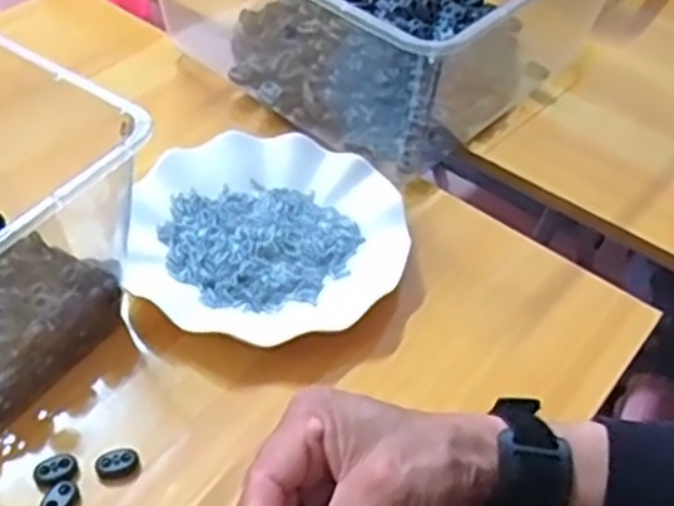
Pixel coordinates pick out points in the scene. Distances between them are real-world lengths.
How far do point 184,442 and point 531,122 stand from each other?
0.404 m

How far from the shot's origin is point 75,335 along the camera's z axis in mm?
462

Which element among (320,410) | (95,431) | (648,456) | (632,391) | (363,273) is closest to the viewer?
(320,410)

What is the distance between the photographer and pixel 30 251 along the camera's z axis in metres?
0.514

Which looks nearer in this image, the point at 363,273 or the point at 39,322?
the point at 39,322

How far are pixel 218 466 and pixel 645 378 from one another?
26.49 inches

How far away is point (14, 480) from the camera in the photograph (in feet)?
1.404

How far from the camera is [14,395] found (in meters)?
0.443

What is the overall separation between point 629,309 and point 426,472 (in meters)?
0.261

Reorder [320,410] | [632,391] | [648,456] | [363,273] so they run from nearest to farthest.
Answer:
[320,410]
[648,456]
[363,273]
[632,391]

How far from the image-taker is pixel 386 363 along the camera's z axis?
502mm

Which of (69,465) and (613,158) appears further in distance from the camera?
(613,158)

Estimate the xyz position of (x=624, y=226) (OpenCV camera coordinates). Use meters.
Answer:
(0.211, -0.020, 0.604)

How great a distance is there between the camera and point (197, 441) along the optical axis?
452 millimetres

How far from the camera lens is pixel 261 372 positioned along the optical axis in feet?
1.587

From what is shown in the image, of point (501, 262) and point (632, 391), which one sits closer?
point (501, 262)

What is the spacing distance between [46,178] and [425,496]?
1.350ft

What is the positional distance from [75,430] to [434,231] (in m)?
0.267

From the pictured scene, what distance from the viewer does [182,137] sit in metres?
0.687

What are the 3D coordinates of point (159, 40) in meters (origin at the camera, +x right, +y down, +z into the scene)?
(-0.151, -0.181, 0.706)

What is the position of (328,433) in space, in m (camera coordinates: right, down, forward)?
(-0.004, 0.079, 0.363)

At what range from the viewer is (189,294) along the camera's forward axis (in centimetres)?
50.4

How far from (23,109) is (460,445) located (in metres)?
0.420
